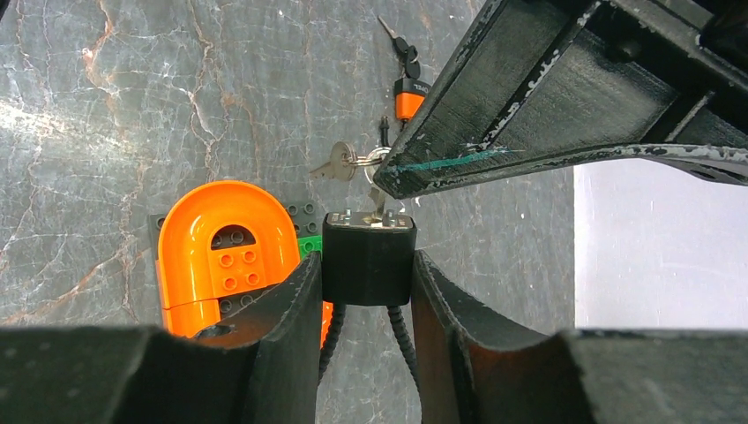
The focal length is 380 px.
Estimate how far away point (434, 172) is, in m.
0.12
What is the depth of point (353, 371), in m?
0.34
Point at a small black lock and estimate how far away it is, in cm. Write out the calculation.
Position in the image: (367, 246)
Edges: (369, 212), (369, 305)
Apparent span = 305 − 212 = 93 px
Real span ≈ 3.4 cm
Distance = focal length × real span / apparent span = 380 × 3.4 / 93 = 13.9 cm
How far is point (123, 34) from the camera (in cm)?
26.9
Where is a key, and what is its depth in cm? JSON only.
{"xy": [400, 44], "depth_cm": 43.0}
